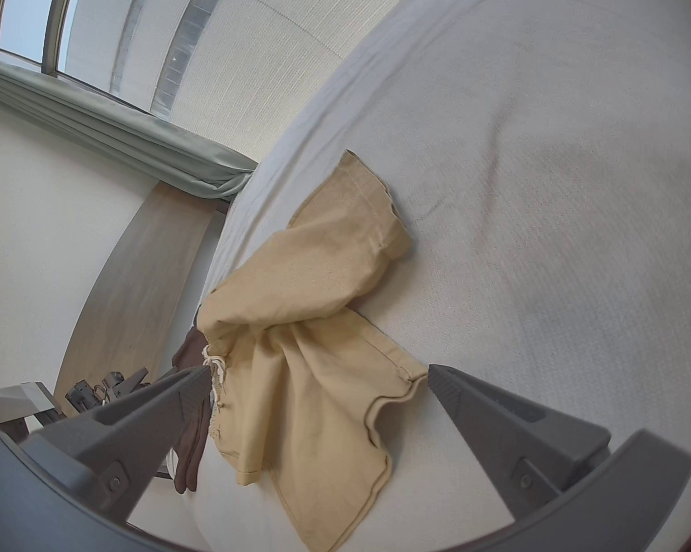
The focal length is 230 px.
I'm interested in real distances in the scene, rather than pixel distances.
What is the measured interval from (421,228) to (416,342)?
8.7 cm

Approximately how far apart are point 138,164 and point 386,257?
1505 mm

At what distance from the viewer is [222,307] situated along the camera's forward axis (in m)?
0.319

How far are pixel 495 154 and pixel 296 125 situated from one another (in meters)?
0.856

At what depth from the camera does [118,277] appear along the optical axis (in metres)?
0.748

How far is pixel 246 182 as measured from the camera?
117.1 centimetres

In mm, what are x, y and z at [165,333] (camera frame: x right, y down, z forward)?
(-758, 267, 819)

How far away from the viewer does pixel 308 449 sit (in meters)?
0.178

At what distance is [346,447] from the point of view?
0.506 feet

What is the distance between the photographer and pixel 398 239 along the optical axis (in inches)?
6.28

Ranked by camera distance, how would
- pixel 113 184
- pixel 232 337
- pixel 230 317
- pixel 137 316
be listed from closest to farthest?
pixel 230 317
pixel 232 337
pixel 137 316
pixel 113 184

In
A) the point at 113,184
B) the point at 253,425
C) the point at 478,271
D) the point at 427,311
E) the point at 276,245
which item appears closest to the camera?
the point at 478,271

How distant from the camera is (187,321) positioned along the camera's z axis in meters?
0.915

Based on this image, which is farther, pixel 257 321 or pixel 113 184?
pixel 113 184

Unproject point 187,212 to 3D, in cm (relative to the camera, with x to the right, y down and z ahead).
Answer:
(-88.3, -34.4, 110.0)

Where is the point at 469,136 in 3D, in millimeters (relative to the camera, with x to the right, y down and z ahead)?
(108, -114, 165)

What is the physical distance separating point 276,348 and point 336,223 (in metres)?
0.164

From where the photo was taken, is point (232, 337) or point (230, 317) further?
point (232, 337)

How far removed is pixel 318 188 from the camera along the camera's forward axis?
1.160 ft

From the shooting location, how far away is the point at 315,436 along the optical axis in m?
0.182

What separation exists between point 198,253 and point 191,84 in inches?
35.58

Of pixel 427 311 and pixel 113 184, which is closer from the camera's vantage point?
pixel 427 311
